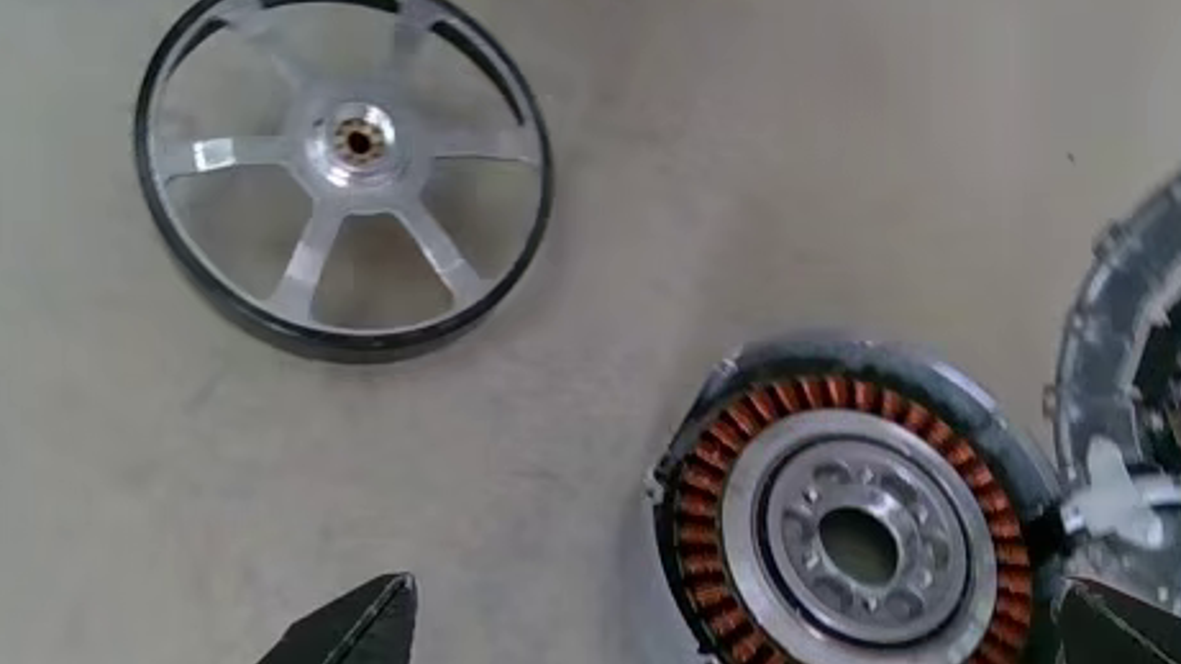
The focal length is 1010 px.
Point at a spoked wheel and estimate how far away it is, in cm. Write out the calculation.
Location: (365, 144)
Opposite edges: (190, 8), (491, 309)
Apparent size = sqrt((491 - 190)**2 + (309 - 8)**2) = 426 px
Physical size ~ 8.6 cm
Depth = focal length * physical size / apparent size = 1010 * 8.6 / 426 = 20.4 cm
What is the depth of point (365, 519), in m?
0.190
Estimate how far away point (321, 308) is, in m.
0.206
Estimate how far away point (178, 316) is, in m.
0.200
